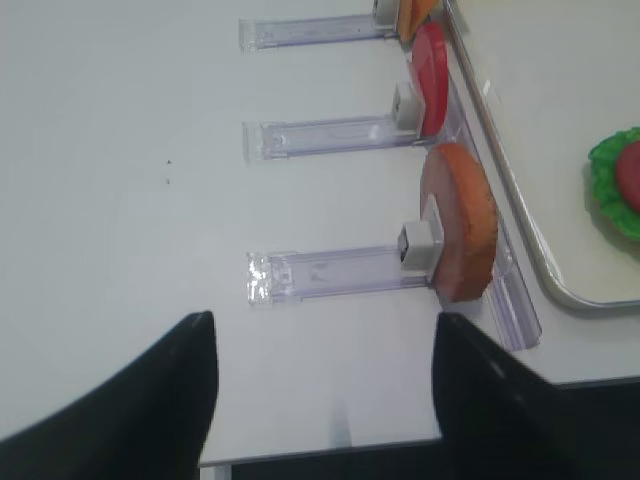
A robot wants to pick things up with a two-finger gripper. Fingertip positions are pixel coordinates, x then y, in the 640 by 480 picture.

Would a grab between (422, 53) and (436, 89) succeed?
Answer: No

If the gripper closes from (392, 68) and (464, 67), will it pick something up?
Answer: Yes

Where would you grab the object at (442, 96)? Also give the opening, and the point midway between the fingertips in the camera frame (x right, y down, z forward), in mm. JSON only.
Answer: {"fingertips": [[407, 77], [452, 75]], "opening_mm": 34, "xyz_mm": [83, -108, 375]}

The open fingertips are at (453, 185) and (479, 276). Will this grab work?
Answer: No

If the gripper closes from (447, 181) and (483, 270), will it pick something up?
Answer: No

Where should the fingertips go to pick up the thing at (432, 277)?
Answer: [[403, 211], [519, 215]]

